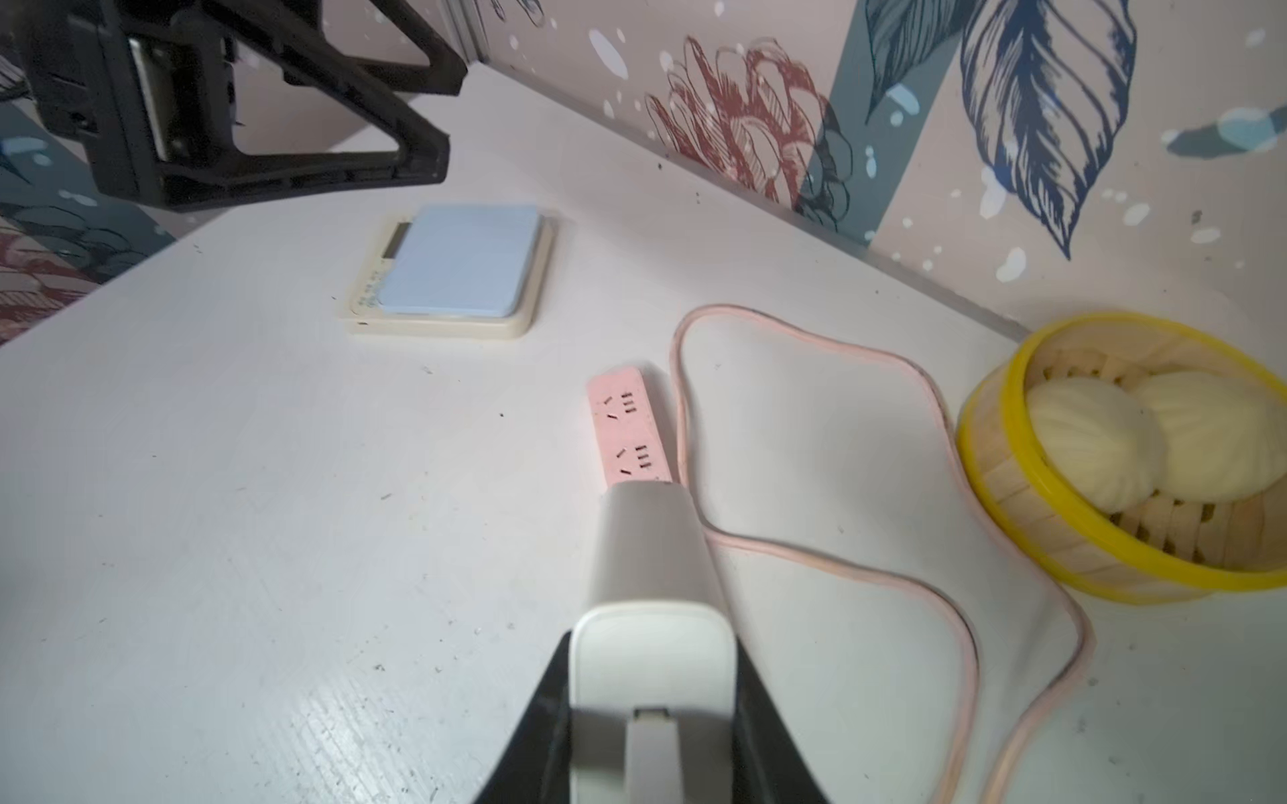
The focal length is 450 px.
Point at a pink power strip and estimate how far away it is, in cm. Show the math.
Pixel: (627, 437)
Edges: (597, 439), (656, 422)
Apparent size = sqrt((656 - 597)^2 + (439 - 422)^2) = 61 px
Real size: about 4.4 cm
Depth = focal length * real size / apparent size = 450 * 4.4 / 61 = 32.5 cm
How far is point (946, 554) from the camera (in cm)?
29.7
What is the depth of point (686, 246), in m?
0.445
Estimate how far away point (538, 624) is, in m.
0.295
